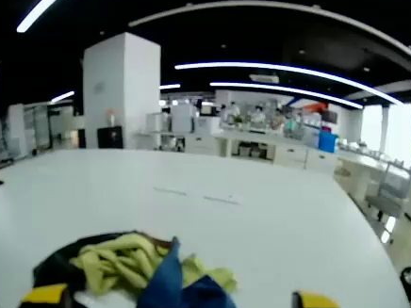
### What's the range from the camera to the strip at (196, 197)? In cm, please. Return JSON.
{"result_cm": 59.6}

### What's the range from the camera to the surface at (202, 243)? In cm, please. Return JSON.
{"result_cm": 36.8}

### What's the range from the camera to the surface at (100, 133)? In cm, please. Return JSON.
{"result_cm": 262.4}

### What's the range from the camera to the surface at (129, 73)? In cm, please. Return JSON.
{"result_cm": 276.0}

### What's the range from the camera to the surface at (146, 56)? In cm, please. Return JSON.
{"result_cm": 312.6}

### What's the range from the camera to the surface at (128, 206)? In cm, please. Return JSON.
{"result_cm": 51.4}

